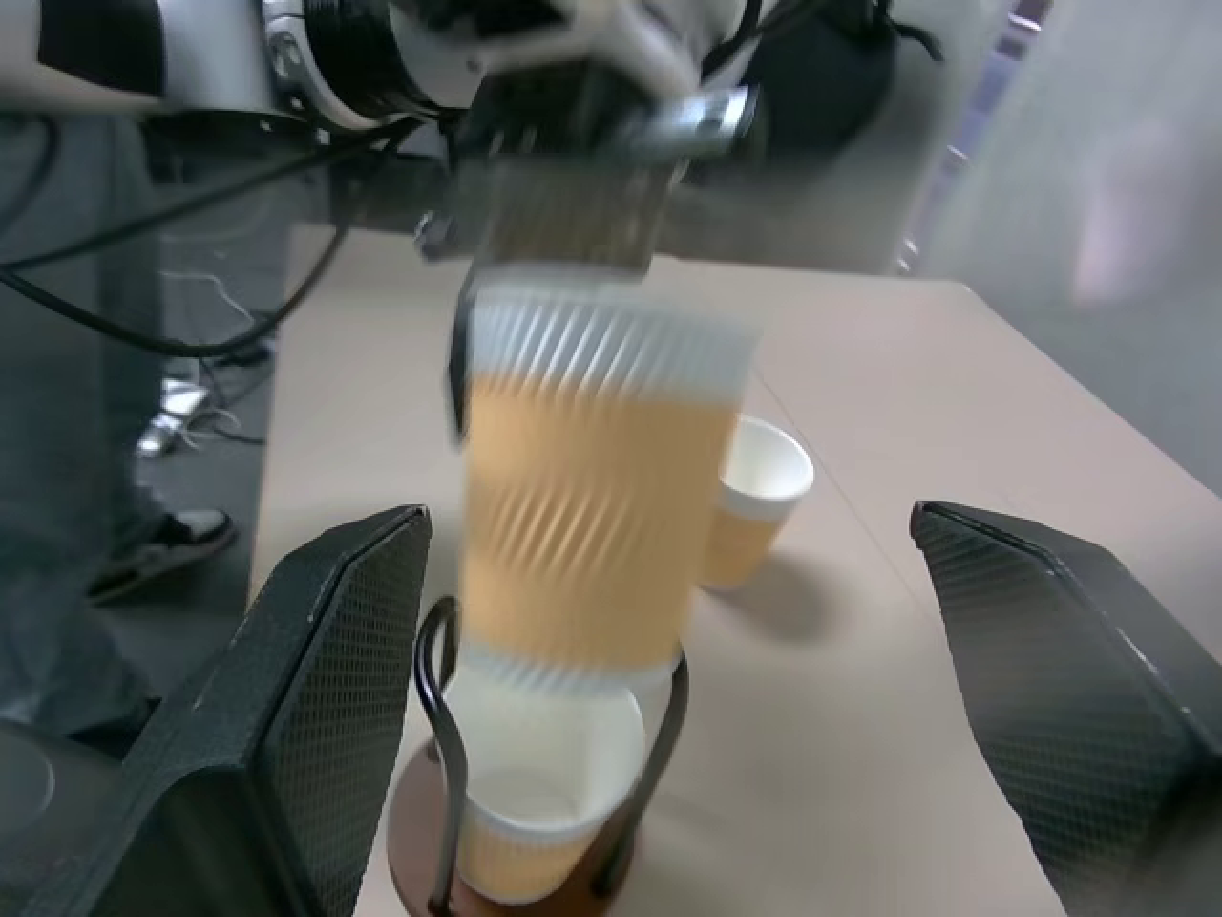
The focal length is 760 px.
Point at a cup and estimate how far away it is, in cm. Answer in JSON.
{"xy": [770, 469], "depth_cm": 44.4}
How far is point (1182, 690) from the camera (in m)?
0.062
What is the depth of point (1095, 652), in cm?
6.9
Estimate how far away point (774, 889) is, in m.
0.323
